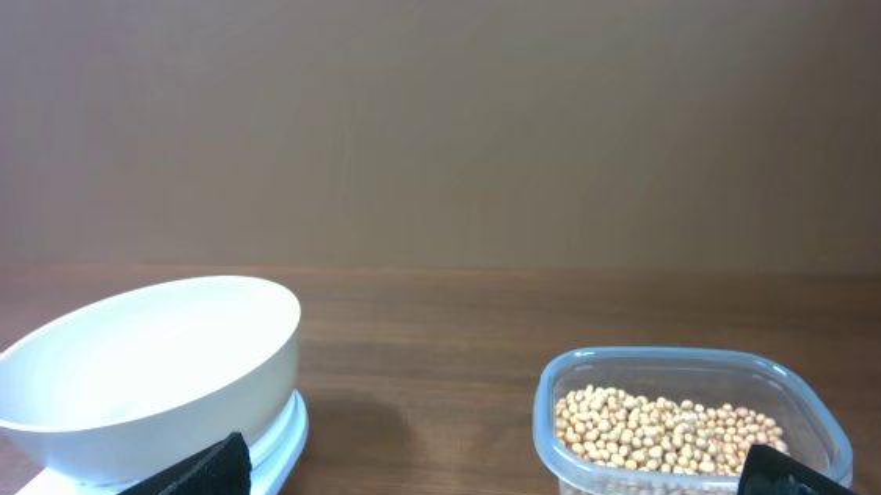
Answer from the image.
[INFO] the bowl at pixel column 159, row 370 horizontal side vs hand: left
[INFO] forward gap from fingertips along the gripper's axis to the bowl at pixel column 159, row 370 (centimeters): 23.0
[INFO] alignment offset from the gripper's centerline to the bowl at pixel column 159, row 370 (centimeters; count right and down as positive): (-24.5, 13.8)
